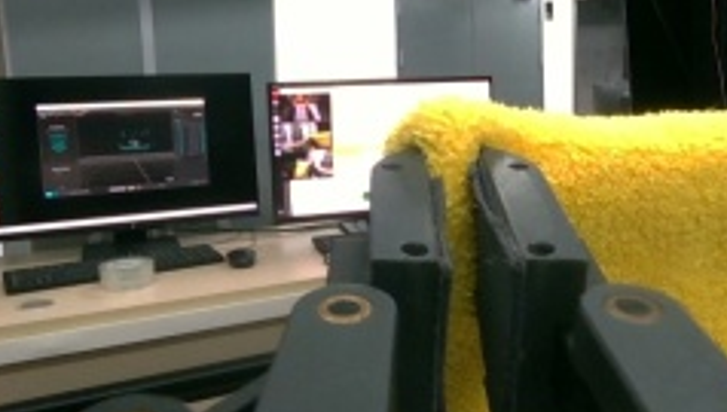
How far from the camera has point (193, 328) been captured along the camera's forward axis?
1.222 metres

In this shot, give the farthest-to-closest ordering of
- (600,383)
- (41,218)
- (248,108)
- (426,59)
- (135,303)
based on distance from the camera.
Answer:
1. (426,59)
2. (248,108)
3. (41,218)
4. (135,303)
5. (600,383)

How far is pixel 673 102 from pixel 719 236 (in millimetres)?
1337

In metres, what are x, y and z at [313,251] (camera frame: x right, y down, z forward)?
(-0.118, 0.106, 1.580)

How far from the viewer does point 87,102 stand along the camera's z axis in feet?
4.944

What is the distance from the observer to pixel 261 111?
1698 mm

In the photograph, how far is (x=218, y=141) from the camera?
163.3cm

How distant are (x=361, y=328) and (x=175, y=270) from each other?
1443 millimetres

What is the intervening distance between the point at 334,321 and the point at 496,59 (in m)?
5.530

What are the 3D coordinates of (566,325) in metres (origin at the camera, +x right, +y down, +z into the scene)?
(0.023, 0.014, 0.077)

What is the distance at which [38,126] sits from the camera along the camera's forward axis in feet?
4.842

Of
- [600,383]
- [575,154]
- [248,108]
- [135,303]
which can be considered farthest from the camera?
[248,108]

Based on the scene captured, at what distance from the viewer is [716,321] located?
0.395 ft

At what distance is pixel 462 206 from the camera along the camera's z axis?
10.0cm

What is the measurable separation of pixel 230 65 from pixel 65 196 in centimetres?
56.9

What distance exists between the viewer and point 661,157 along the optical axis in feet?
0.369

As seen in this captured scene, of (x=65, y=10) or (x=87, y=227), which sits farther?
(x=65, y=10)

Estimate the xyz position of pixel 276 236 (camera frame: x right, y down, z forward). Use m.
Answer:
(-0.223, 0.077, 1.725)

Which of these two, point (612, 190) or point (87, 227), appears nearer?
point (612, 190)

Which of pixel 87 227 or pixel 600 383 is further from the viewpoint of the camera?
pixel 87 227

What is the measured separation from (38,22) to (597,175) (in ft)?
5.992

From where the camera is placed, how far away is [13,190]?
57.99 inches

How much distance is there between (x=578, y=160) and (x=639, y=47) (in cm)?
131.6
